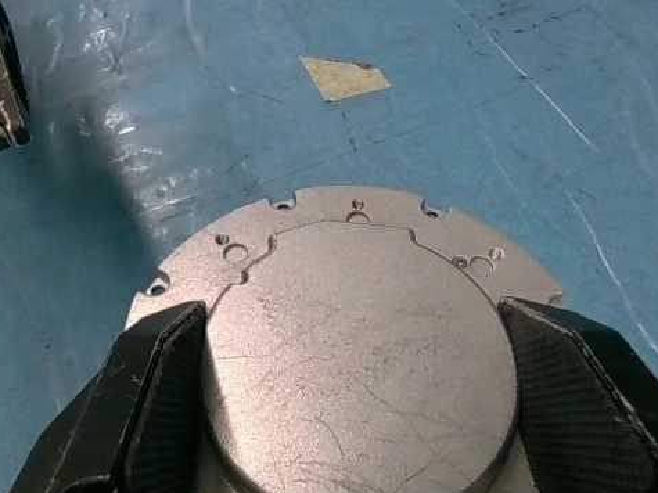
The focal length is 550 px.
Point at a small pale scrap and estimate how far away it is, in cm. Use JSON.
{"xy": [341, 79], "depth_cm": 20.1}
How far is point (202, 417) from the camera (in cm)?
9.0
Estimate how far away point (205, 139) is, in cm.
19.0
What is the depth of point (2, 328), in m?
0.155
